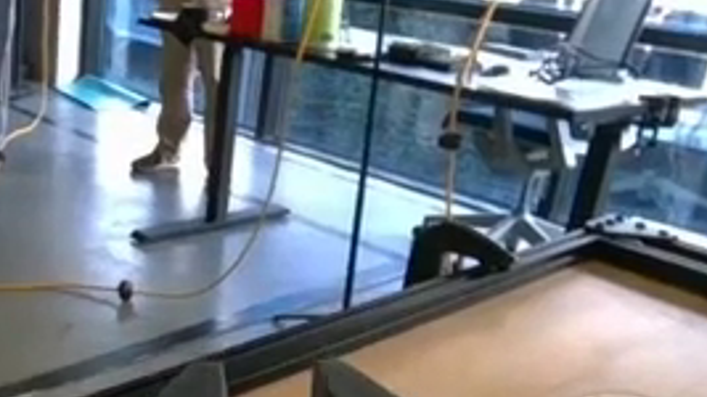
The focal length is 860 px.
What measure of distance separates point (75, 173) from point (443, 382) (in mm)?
2853

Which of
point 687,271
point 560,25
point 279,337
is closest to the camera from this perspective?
point 279,337

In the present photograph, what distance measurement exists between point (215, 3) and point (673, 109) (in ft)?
4.84

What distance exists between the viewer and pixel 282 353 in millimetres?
503

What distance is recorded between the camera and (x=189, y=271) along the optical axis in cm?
246.5

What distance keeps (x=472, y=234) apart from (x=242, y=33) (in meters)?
1.75

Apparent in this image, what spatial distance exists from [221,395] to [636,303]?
661 mm

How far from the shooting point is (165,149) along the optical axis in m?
3.28

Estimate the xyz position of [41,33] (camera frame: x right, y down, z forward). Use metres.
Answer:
(-1.529, -0.820, 4.038)

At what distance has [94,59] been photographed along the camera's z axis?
424.5cm

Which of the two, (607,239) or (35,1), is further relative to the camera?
(35,1)

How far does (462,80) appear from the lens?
201.8cm

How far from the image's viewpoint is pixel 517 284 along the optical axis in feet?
2.31

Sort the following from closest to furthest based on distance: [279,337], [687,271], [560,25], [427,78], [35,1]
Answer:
1. [279,337]
2. [687,271]
3. [427,78]
4. [560,25]
5. [35,1]

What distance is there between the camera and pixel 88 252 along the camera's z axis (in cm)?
247.8

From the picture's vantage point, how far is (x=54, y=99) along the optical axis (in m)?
4.06

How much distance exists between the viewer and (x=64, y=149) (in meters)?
3.43

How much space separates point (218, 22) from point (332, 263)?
0.80 meters

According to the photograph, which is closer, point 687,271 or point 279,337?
point 279,337

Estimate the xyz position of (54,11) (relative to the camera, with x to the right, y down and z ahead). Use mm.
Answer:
(-1450, -914, 4014)

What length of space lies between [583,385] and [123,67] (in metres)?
3.91

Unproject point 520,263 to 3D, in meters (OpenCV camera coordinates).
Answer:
(0.124, 0.052, 0.710)
